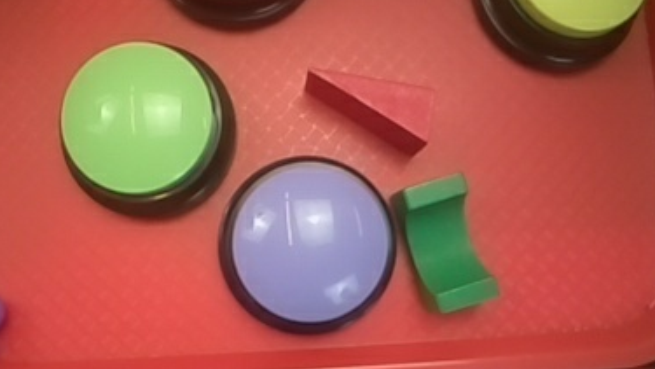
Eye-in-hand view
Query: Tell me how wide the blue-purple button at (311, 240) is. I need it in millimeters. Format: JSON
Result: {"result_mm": 81}
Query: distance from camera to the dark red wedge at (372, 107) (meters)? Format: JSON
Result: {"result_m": 0.273}
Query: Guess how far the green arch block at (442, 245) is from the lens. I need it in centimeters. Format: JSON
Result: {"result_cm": 28.5}
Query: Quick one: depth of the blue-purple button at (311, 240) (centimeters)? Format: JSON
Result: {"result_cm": 26.3}
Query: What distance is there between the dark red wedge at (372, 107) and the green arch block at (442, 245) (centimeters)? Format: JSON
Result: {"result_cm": 7.5}
